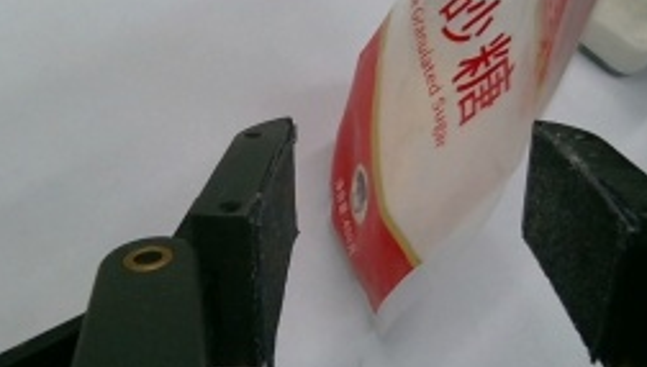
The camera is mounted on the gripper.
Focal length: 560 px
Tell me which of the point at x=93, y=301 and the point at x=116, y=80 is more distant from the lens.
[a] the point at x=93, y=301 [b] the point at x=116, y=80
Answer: [b] the point at x=116, y=80
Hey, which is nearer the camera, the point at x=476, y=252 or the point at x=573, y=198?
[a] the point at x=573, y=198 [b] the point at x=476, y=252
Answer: [a] the point at x=573, y=198
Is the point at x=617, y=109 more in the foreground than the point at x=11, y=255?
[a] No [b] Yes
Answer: [a] No
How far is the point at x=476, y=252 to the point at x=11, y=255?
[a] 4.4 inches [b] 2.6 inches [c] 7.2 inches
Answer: [c] 7.2 inches
